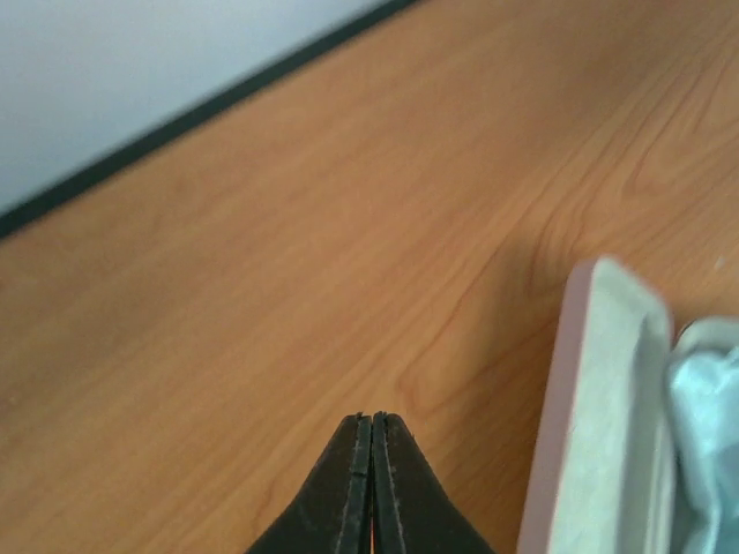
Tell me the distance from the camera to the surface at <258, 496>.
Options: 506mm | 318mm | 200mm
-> 200mm
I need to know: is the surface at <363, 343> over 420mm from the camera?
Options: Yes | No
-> No
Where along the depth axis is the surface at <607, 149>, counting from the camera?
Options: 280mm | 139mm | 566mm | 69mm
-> 280mm
